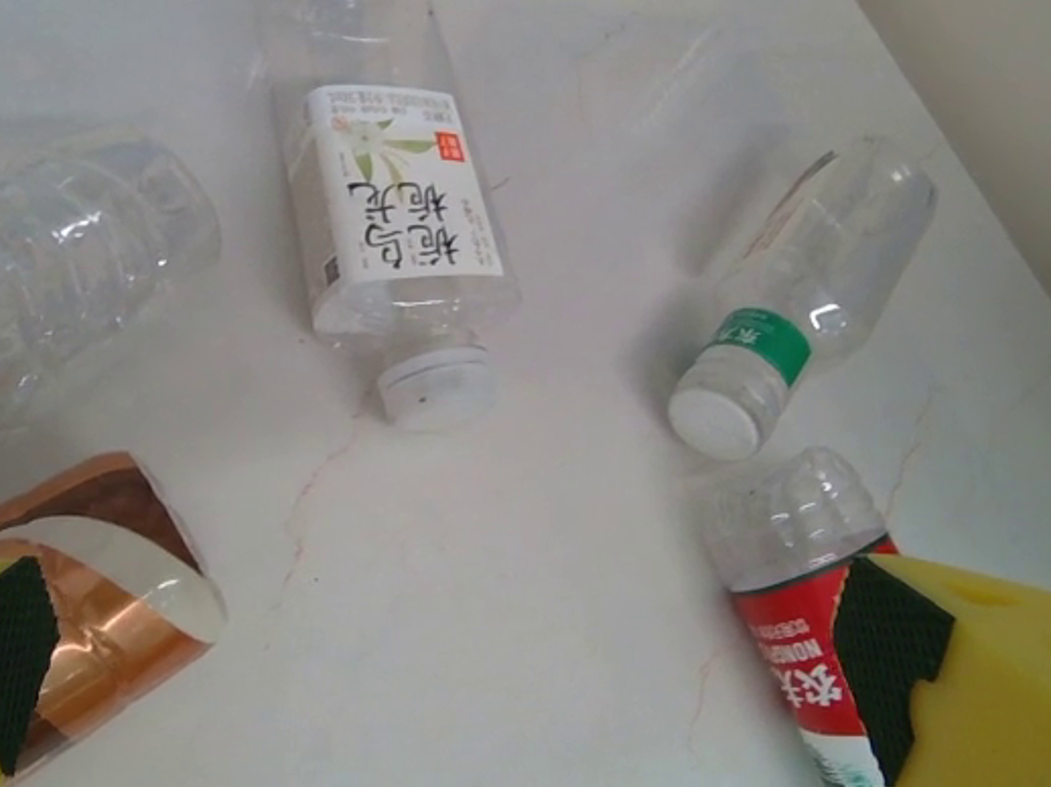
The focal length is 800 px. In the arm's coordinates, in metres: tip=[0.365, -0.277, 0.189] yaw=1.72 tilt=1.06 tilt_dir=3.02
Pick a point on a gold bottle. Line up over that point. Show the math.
Gold bottle: at (110, 577)
Spot straight below the gripper: (186, 711)
Offset right in the image: about -0.030 m
Offset up in the image: about 0.022 m
Image right, in the arm's axes = (cos(yaw), sin(yaw)) = (cos(1.72), sin(1.72)) = (-0.149, 0.989)
Image up, in the arm's axes = (-sin(yaw), cos(yaw)) = (-0.989, -0.149)
Move = offset right * image right + offset up * image up = -0.030 * (-0.149, 0.989) + 0.022 * (-0.989, -0.149) = (-0.017, -0.033) m
Target = tip + move = (0.365, -0.277) + (-0.017, -0.033) = (0.348, -0.310) m
Length of the move = sqrt((-0.017)^2 + (-0.033)^2) = 0.037 m
Lined up before the move (within 0.02 m)? 0.037 >= 0.02, so no
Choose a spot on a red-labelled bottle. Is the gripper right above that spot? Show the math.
Red-labelled bottle: at (800, 595)
Spot straight below the gripper: (186, 711)
Offset right in the image: about 0.198 m
Offset up in the image: about 0.037 m
Image right, in the arm's axes = (cos(yaw), sin(yaw)) = (cos(1.72), sin(1.72)) = (-0.149, 0.989)
Image up, in the arm's axes = (-sin(yaw), cos(yaw)) = (-0.989, -0.149)
Move = offset right * image right + offset up * image up = 0.198 * (-0.149, 0.989) + 0.037 * (-0.989, -0.149) = (-0.066, 0.190) m
Target = tip + move = (0.365, -0.277) + (-0.066, 0.190) = (0.299, -0.087) m
Length of the move = sqrt((-0.066)^2 + 0.190^2) = 0.201 m
Lined up (within 0.02 m)? 0.201 >= 0.02, so no
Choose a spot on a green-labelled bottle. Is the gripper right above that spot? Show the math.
Green-labelled bottle: at (800, 305)
Spot straight below the gripper: (186, 711)
Offset right in the image: about 0.227 m
Offset up in the image: about 0.158 m
Image right, in the arm's axes = (cos(yaw), sin(yaw)) = (cos(1.72), sin(1.72)) = (-0.149, 0.989)
Image up, in the arm's axes = (-sin(yaw), cos(yaw)) = (-0.989, -0.149)
Move = offset right * image right + offset up * image up = 0.227 * (-0.149, 0.989) + 0.158 * (-0.989, -0.149) = (-0.190, 0.201) m
Target = tip + move = (0.365, -0.277) + (-0.190, 0.201) = (0.175, -0.076) m
Length of the move = sqrt((-0.190)^2 + 0.201^2) = 0.277 m
Lined up (within 0.02 m)? 0.277 >= 0.02, so no
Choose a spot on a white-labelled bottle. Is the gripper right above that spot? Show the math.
White-labelled bottle: at (394, 222)
Spot straight below the gripper: (186, 711)
Offset right in the image: about 0.041 m
Offset up in the image: about 0.149 m
Image right, in the arm's axes = (cos(yaw), sin(yaw)) = (cos(1.72), sin(1.72)) = (-0.149, 0.989)
Image up, in the arm's axes = (-sin(yaw), cos(yaw)) = (-0.989, -0.149)
Move = offset right * image right + offset up * image up = 0.041 * (-0.149, 0.989) + 0.149 * (-0.989, -0.149) = (-0.153, 0.018) m
Target = tip + move = (0.365, -0.277) + (-0.153, 0.018) = (0.212, -0.259) m
Length of the move = sqrt((-0.153)^2 + 0.018^2) = 0.154 m
Lined up (within 0.02 m)? 0.154 >= 0.02, so no
